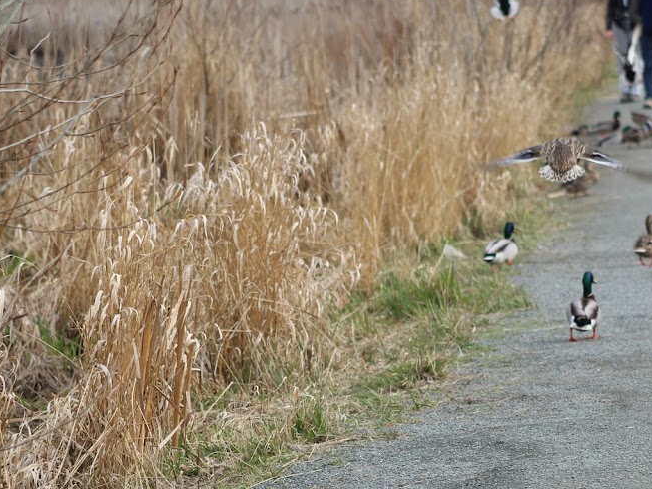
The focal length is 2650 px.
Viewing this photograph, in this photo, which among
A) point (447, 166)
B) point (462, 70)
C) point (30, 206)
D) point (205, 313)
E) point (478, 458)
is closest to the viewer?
point (478, 458)

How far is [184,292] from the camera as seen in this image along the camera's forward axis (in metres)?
11.4

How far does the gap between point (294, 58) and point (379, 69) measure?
30.2 inches

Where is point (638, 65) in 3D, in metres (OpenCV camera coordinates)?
(4.22, -2.42, 35.70)

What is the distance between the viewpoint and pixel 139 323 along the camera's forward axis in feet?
34.9

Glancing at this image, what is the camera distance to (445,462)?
1020 cm

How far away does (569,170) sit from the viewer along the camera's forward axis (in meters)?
14.0

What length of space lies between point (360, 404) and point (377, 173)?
5.58 metres

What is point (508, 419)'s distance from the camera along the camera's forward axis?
1114 cm

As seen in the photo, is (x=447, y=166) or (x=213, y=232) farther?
(x=447, y=166)

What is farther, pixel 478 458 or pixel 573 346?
pixel 573 346

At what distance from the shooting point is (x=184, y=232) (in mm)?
12591

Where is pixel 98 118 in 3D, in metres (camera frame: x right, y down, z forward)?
(-1.40, -0.77, 16.24)

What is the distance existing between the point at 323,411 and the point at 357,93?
9.41 metres

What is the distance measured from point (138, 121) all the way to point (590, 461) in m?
6.23

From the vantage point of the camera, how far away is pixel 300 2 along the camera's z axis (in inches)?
993

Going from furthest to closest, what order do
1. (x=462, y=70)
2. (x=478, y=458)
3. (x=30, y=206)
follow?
(x=462, y=70) → (x=30, y=206) → (x=478, y=458)

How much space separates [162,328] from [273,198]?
2.52 metres

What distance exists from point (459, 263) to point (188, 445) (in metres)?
6.75

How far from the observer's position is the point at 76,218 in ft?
47.1

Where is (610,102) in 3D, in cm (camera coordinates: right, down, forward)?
(399, -199, 3705)

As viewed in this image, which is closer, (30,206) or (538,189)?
(30,206)

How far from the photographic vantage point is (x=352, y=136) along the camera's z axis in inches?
717
